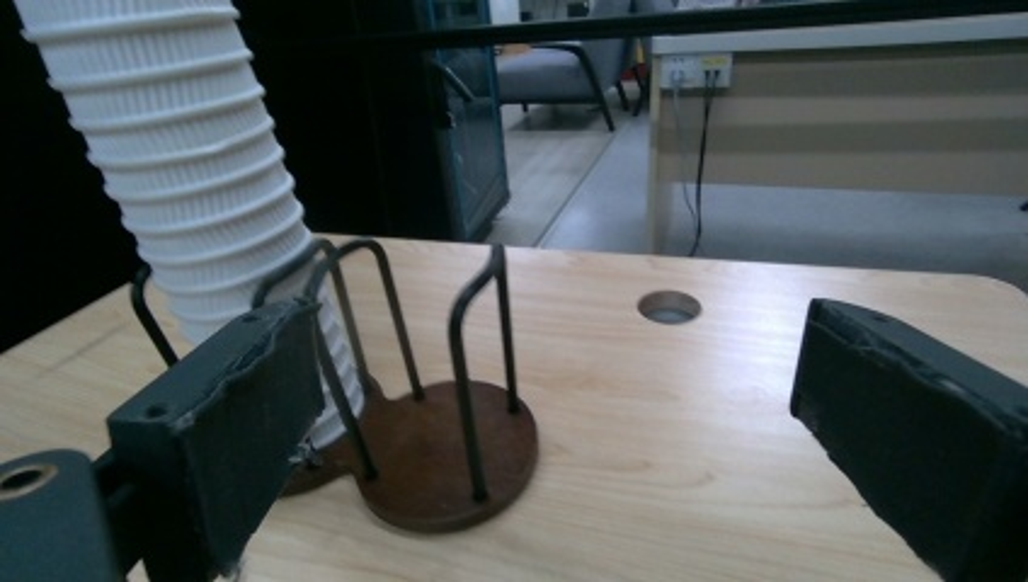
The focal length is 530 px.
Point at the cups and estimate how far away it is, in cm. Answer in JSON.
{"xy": [183, 156], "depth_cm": 21.8}
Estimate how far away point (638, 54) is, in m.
3.688
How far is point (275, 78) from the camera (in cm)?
131.6
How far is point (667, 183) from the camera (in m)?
1.535
